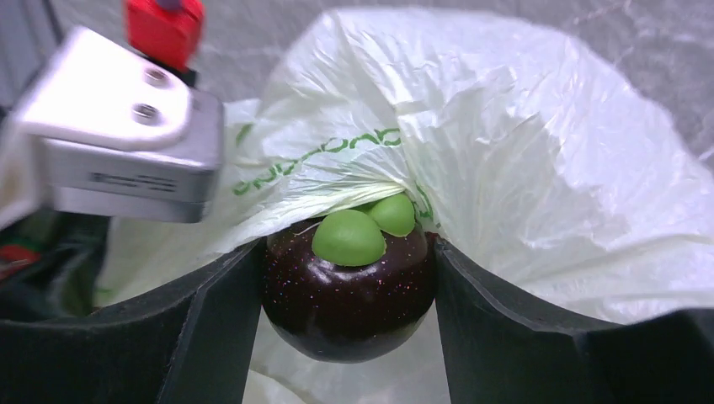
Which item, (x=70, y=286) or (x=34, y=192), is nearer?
(x=34, y=192)

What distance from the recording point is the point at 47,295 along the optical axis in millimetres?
138

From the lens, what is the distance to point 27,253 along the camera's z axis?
0.103 meters

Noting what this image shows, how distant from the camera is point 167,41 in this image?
0.107m

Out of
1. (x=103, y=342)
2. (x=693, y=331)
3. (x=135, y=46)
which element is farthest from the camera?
(x=135, y=46)

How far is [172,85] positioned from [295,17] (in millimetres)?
305

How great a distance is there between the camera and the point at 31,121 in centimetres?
7.6

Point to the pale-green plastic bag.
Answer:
(522,168)

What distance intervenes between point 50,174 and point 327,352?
0.088 m

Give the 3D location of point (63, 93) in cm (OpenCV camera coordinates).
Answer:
(-6.9, -2.5, 8.4)

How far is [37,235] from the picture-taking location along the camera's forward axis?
0.106m

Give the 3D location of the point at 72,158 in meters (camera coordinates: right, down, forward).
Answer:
(-0.067, -0.010, 0.083)

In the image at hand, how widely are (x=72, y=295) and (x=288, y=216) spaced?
0.104 m

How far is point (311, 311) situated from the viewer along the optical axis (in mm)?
111

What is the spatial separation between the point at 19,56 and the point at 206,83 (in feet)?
0.558

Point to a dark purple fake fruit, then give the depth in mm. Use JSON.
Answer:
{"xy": [348, 295], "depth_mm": 110}

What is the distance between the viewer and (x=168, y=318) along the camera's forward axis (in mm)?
73

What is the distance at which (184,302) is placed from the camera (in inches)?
3.20

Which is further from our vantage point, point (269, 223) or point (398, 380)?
point (398, 380)
